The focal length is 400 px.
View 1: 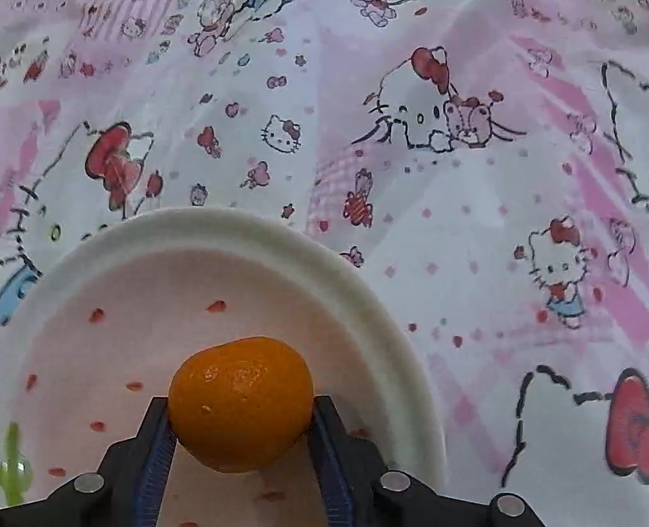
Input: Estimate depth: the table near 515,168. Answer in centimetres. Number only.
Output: 14.4
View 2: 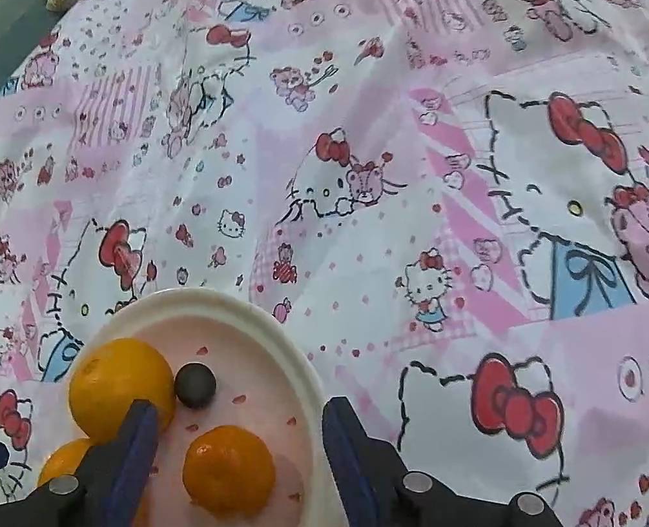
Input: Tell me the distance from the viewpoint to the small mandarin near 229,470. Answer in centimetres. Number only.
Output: 14.9
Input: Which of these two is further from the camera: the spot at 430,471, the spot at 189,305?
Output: spot at 189,305
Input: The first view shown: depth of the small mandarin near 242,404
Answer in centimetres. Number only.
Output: 9.5
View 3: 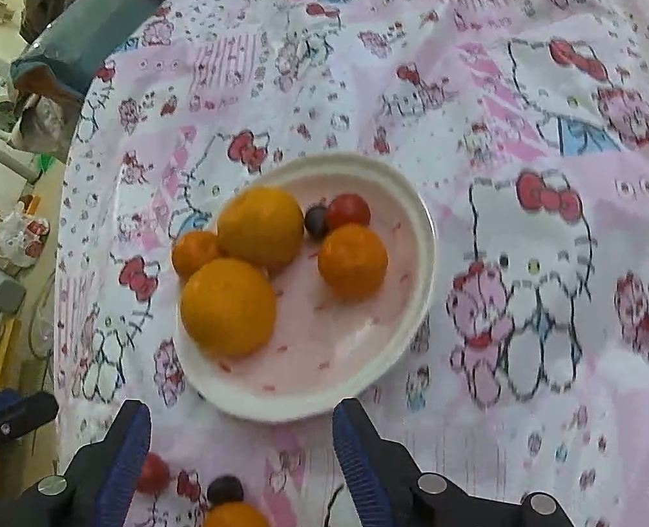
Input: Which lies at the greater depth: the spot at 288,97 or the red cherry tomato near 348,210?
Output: spot at 288,97
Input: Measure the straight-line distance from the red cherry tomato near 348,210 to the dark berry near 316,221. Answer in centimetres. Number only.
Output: 2.8
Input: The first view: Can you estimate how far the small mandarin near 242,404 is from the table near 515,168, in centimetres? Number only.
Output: 13.2
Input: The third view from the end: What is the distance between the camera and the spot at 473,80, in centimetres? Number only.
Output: 16.6
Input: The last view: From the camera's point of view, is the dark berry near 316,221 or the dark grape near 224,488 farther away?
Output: dark berry
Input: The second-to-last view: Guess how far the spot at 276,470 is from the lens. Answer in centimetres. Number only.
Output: 17.1
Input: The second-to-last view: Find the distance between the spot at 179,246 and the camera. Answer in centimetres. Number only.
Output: 23.9
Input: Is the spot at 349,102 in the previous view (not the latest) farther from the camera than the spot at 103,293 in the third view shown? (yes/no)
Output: No
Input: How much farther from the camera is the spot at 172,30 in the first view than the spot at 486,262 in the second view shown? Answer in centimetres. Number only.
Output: 5.3
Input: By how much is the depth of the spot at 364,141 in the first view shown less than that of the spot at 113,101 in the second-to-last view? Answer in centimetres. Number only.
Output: 17.5
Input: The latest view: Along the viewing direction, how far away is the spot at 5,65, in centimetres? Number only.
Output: 189.2
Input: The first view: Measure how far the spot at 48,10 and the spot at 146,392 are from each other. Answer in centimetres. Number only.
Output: 35.0
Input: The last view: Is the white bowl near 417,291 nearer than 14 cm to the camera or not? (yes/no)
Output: No
